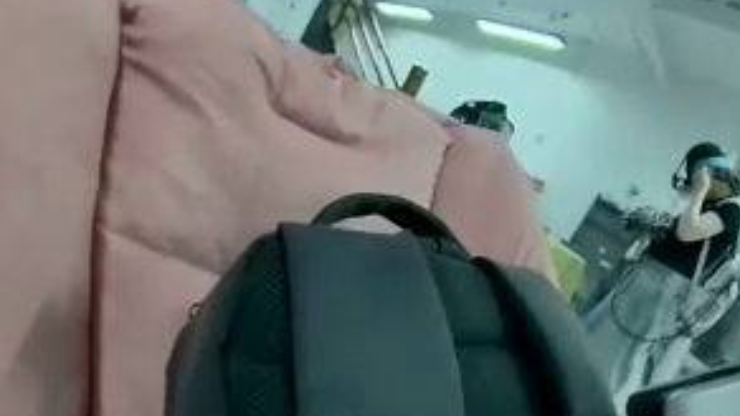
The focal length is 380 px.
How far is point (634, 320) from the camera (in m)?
1.496
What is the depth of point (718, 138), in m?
2.766
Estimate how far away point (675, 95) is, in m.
3.026
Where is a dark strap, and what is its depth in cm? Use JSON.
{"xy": [373, 348], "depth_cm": 14.3}
